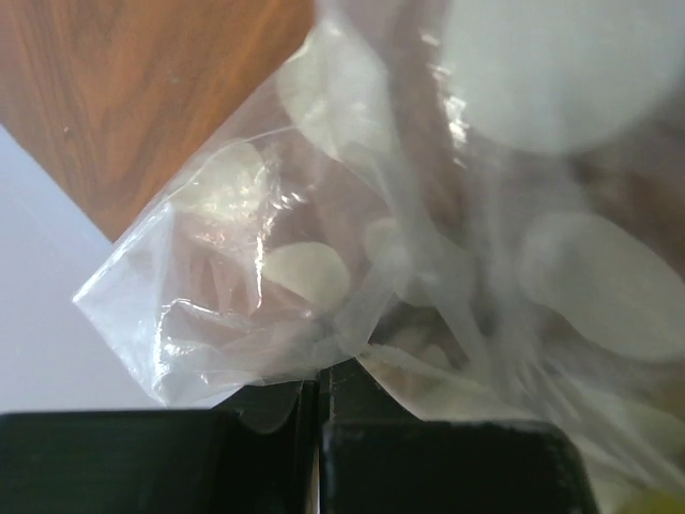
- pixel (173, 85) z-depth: 116 millimeters
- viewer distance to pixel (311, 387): 88 millimeters
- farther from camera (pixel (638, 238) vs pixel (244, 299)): pixel (244, 299)
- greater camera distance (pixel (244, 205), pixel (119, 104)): pixel (119, 104)
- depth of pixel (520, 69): 63 millimeters
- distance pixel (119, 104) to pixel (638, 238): 157 millimeters
